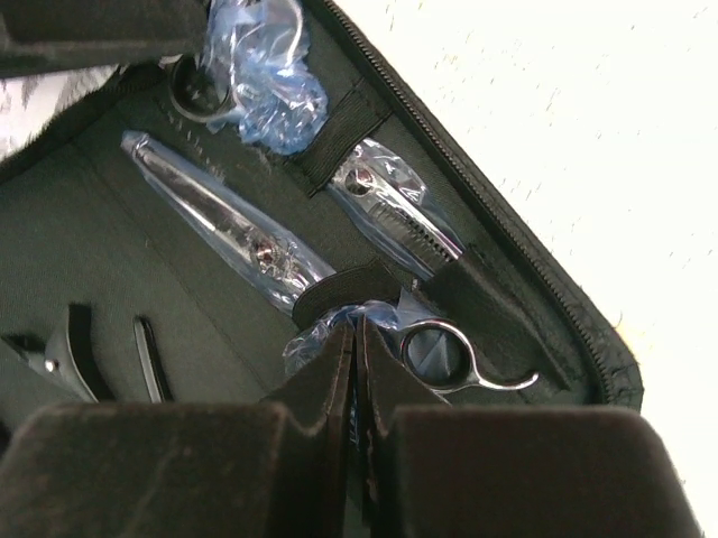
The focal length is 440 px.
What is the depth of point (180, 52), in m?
0.142
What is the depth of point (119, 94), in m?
0.168
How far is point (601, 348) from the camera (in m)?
0.136
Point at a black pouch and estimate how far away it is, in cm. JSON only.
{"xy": [91, 240], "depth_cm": 17.8}
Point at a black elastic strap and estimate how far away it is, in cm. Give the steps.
Location: (367, 283)
Endpoints: (294, 308), (394, 277)
Span in the image = sqrt((394 - 294)^2 + (308 - 277)^2) = 105 px
Real span: about 3.7 cm
Depth = focal length * real span / span in the image = 440 * 3.7 / 105 = 15.5 cm
